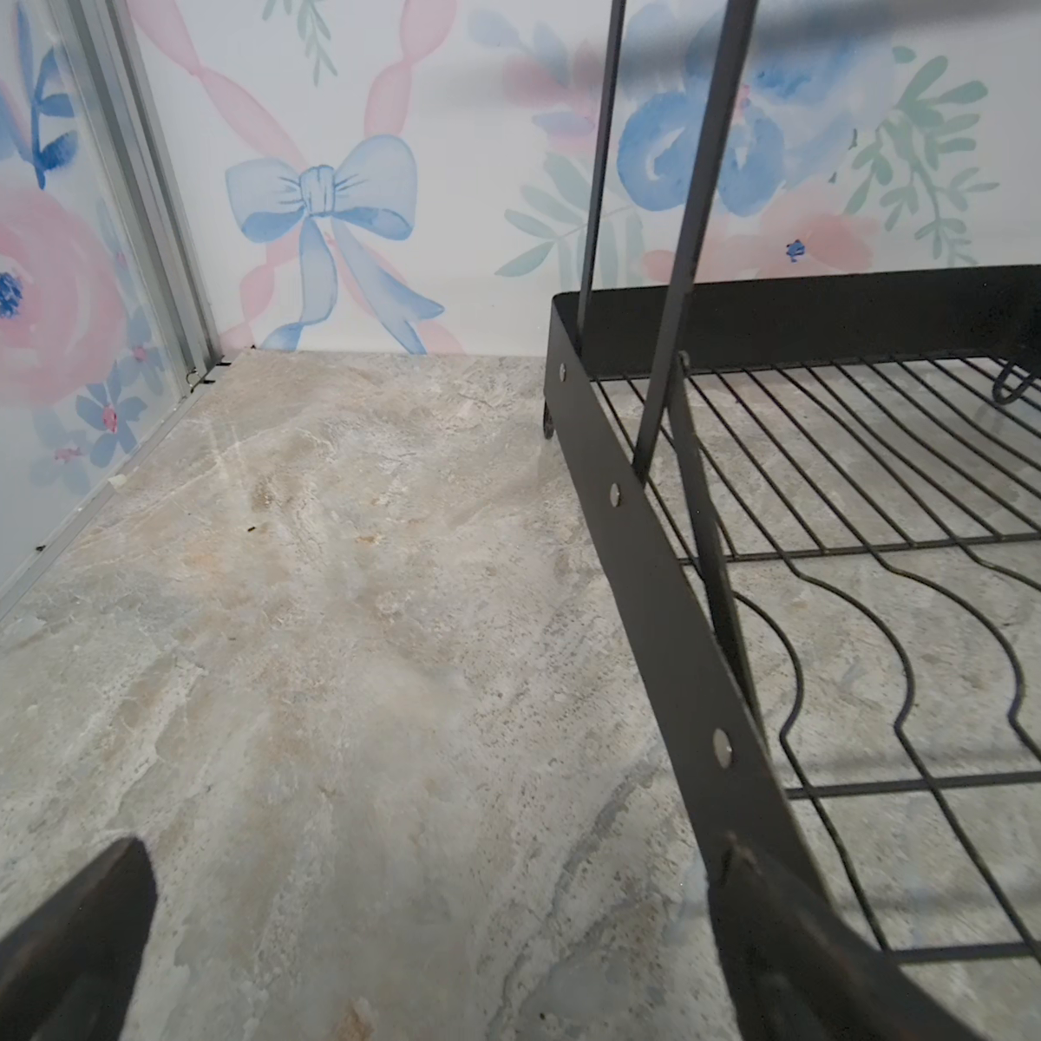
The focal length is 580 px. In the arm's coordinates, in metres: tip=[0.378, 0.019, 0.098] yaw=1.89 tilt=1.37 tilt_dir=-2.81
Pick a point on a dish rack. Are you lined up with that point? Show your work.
Dish rack: pixel (929, 489)
Going straight down, the gripper lands at: (455, 1019)
Offset right in the picture ≈ 0.227 m
Offset up in the picture ≈ 0.179 m
Picture right, in the arm's axes = (cos(yaw), sin(yaw)) = (cos(1.89), sin(1.89)) = (-0.314, 0.949)
Picture up, in the arm's axes = (-sin(yaw), cos(yaw)) = (-0.949, -0.314)
Move = offset right × picture right + offset up × picture up = 0.227 × (-0.314, 0.949) + 0.179 × (-0.949, -0.314) = (-0.241, 0.159) m
New position = tip + move = (0.378, 0.019) + (-0.241, 0.159) = (0.137, 0.178) m
Distance to move = √((-0.241)² + 0.159²) = 0.289 m
Lined up (within 0.02 m)? 0.289 ≥ 0.02, so no
